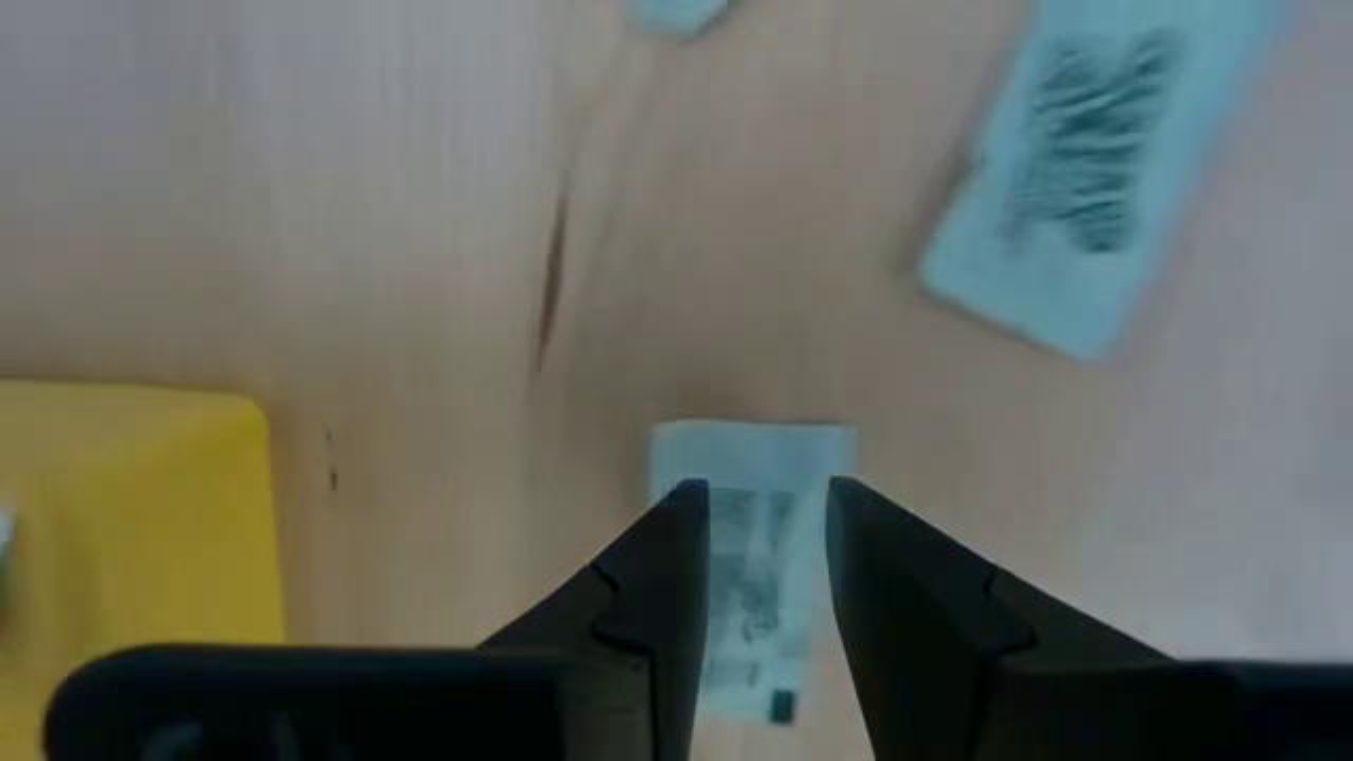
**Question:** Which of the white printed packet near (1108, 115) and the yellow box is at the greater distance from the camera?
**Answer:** The white printed packet

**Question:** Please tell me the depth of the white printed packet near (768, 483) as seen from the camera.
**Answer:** 0.120 meters

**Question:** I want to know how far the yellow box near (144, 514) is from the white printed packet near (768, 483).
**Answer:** 0.090 meters

